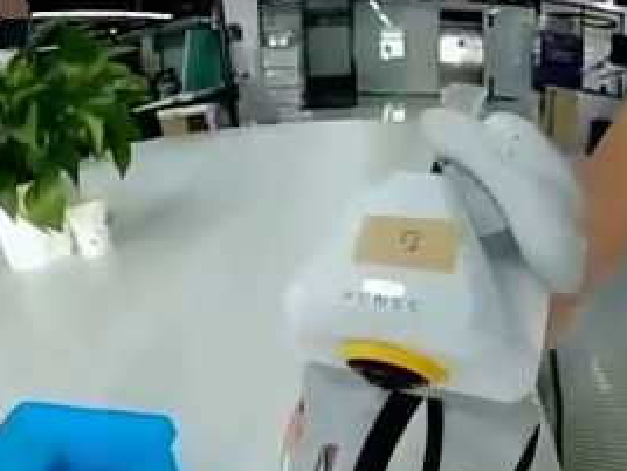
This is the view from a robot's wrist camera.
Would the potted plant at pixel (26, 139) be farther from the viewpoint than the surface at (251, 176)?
no
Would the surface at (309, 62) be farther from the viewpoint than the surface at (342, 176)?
yes
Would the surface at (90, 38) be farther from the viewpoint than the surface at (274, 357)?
yes
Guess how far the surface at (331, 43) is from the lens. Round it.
227 in
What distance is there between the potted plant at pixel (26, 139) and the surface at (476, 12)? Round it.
234 in
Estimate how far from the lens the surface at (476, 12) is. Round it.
211 in
